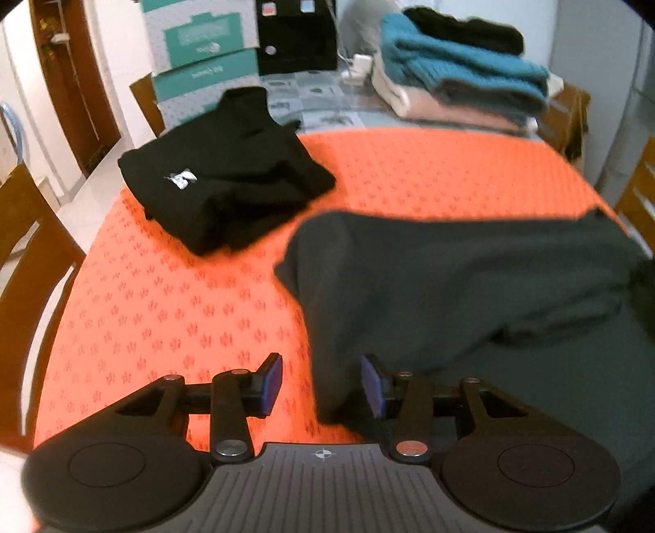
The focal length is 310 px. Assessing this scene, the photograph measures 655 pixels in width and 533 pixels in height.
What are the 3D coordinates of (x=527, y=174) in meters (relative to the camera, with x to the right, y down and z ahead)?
(0.322, -0.175, 0.385)

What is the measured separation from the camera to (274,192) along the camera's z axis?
294 millimetres

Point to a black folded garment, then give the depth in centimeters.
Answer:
(221, 176), 31.2 centimeters

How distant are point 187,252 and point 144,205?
3.17 inches

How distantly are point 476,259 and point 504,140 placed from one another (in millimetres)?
379

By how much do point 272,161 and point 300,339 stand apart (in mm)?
186

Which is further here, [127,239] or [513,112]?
[513,112]

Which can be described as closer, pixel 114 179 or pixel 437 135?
pixel 437 135

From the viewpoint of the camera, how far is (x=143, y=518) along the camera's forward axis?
0.034 m

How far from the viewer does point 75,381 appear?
7.96 inches

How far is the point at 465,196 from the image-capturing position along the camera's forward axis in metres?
0.342

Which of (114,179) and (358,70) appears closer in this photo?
(358,70)

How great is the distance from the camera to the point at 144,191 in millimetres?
294

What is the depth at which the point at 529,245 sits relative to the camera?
0.266 meters

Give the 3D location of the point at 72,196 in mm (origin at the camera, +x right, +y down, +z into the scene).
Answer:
(-2173, -765, 1916)

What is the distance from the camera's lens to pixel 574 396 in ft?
0.576

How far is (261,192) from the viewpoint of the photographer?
11.34 inches

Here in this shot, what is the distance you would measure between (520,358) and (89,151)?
3.625 m
